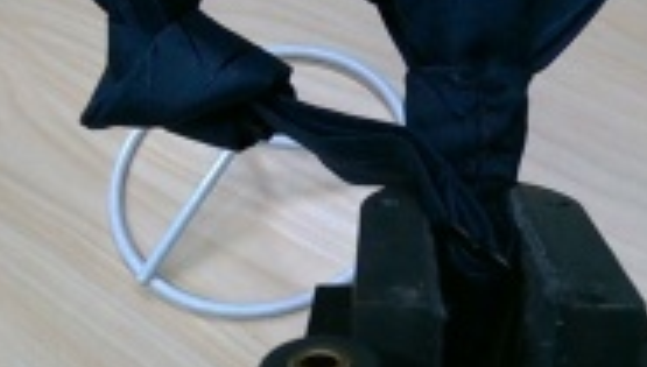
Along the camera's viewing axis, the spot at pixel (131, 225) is 33 cm out.
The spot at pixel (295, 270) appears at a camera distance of 30 cm.
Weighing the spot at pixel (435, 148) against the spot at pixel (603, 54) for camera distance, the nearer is the spot at pixel (435, 148).
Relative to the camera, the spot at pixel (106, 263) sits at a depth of 32 cm.
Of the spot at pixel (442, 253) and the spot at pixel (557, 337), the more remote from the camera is the spot at pixel (442, 253).
